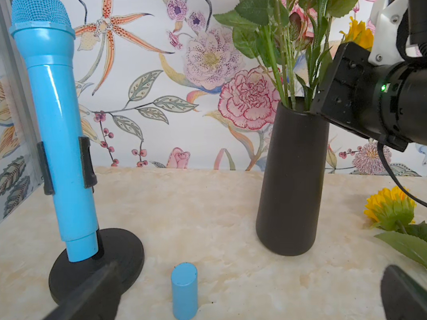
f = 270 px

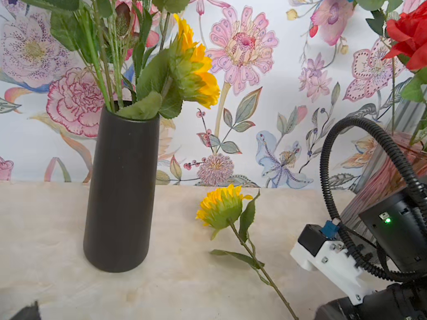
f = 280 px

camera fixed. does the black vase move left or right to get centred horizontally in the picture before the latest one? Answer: left
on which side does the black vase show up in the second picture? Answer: left
